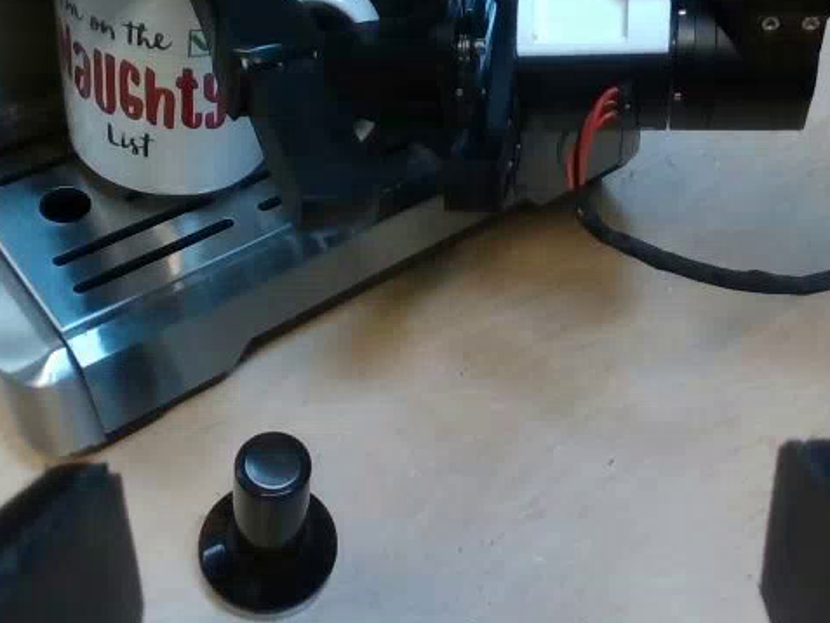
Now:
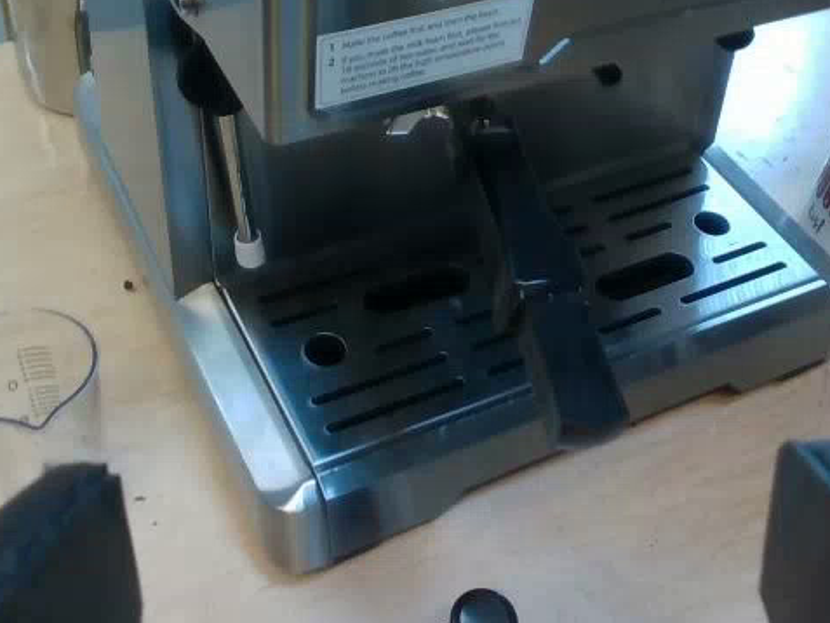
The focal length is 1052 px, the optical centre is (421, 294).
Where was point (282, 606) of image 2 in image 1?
hidden
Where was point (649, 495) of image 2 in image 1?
[454, 323]
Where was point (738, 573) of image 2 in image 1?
[551, 387]
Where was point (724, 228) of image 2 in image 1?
hidden
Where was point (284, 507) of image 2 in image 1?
[33, 382]
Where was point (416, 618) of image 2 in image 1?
[210, 485]
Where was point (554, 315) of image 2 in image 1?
[286, 85]
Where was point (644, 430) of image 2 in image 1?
[443, 259]
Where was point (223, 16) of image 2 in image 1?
out of view
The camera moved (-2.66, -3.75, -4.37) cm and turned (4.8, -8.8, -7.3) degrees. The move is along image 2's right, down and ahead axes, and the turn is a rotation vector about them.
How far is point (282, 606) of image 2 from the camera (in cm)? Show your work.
In image 1: hidden, so can't triangulate
Estimated depth ≈ 44.7 cm
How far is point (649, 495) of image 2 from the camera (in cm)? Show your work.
In image 1: (454, 323)
Lens distortion: small
Corrected for the turn = (454, 323) rotated by (-4.8, 8.8, 7.3) degrees = (608, 427)
Shift in y = 427 − 495 = -68 px
Pixels from centre = 427 − 294 = 133 px
Depth = (focal length × move down − pixels from centre × move ahead) / shift = (1052 × (-3.75) − 133 × (-4.37)) / (-68) = (-3945 − (-581.21)) / (-68) = -3363.79 / (-68) = 49.5 cm
